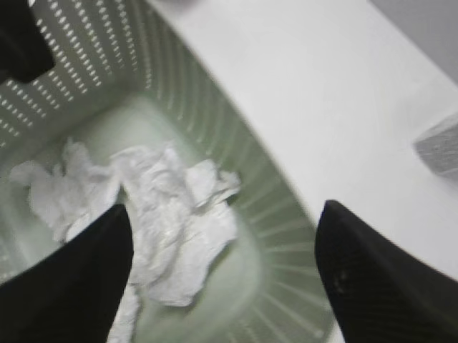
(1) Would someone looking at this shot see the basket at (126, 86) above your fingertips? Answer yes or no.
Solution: yes
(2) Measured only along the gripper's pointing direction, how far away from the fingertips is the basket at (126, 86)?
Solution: 0.242m
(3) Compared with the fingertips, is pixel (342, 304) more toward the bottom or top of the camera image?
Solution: bottom
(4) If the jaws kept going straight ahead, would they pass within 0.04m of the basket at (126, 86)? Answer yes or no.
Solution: no
